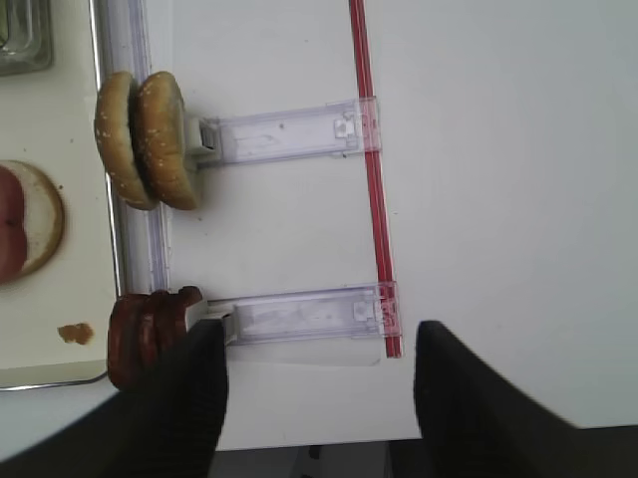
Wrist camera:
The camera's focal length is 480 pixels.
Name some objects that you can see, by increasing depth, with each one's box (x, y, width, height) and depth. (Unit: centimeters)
- bread slice with meat: [94, 72, 64, 138]; 26.8 cm
- bread slice with meat: [135, 72, 65, 138]; 28.0 cm
- brown burger patty: [107, 294, 42, 95]; 28.9 cm
- clear plastic container: [0, 0, 52, 75]; 34.2 cm
- clear plastic container: [208, 283, 194, 62]; 34.8 cm
- red strip: [350, 0, 52, 358]; 34.8 cm
- clear plastic container: [195, 98, 186, 69]; 35.2 cm
- bread slice with meat: [0, 160, 65, 119]; 35.3 cm
- white tray: [0, 0, 115, 388]; 36.9 cm

